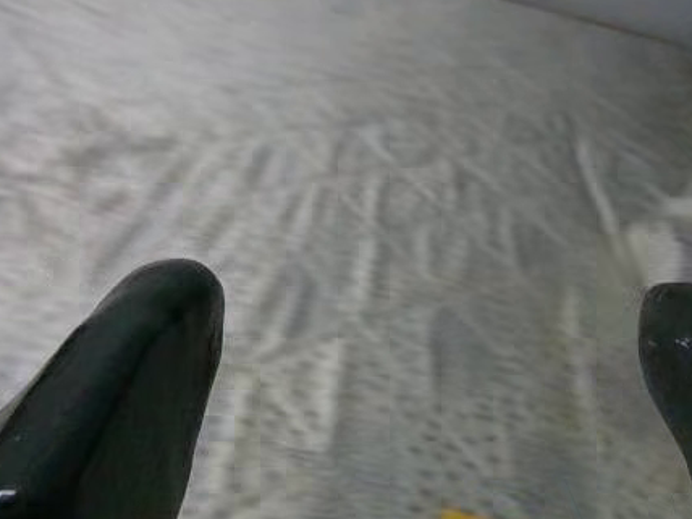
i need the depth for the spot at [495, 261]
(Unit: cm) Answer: roughly 65.0 centimeters
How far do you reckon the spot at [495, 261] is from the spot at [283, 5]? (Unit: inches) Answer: roughly 23.3 inches
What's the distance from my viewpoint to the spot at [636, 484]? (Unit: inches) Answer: roughly 19.1 inches
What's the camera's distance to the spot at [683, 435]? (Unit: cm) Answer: roughly 8.7 centimeters
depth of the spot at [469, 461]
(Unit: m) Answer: roughly 0.469 meters
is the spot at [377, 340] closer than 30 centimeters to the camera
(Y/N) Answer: N
